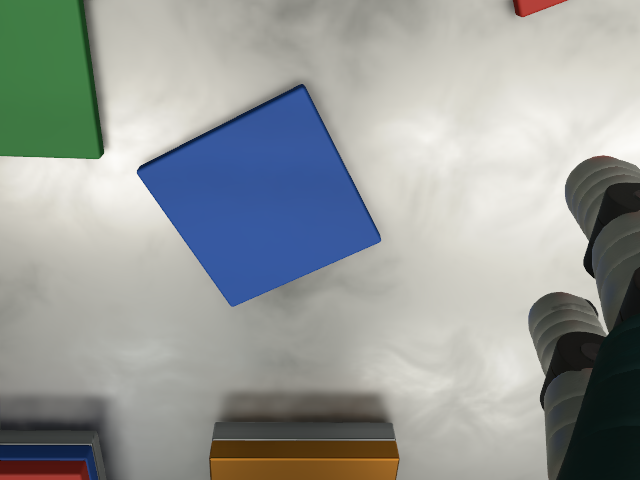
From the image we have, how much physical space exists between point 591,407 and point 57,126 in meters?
0.319

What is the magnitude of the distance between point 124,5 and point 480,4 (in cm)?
18.7

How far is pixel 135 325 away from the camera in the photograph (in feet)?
1.309

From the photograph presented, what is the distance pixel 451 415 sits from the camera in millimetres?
455

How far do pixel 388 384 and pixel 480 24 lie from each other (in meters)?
0.260

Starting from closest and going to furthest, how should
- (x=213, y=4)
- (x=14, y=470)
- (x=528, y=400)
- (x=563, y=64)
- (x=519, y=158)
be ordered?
1. (x=213, y=4)
2. (x=563, y=64)
3. (x=519, y=158)
4. (x=14, y=470)
5. (x=528, y=400)

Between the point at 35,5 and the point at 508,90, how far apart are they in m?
0.256

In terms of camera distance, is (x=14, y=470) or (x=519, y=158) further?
(x=14, y=470)

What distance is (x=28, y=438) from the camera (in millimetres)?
435

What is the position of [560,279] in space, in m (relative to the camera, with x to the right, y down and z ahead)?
(0.165, 0.027, 0.395)

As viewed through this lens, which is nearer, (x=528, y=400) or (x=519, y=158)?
(x=519, y=158)

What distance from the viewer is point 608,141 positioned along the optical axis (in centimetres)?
34.7

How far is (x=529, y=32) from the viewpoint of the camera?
0.314m

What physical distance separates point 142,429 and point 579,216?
409 mm

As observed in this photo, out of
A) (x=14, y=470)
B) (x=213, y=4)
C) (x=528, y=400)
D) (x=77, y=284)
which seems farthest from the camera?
(x=528, y=400)

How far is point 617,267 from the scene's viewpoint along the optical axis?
0.091 metres

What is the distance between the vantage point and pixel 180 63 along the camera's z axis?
314 mm

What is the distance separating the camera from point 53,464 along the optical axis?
1.365 feet

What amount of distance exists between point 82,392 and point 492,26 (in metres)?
0.372

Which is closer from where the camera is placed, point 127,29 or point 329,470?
point 127,29

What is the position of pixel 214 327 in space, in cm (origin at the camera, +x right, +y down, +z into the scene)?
(-7.4, 6.1, 40.3)

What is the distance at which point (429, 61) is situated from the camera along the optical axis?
319mm

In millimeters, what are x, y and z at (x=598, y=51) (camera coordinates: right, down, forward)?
(155, -105, 321)
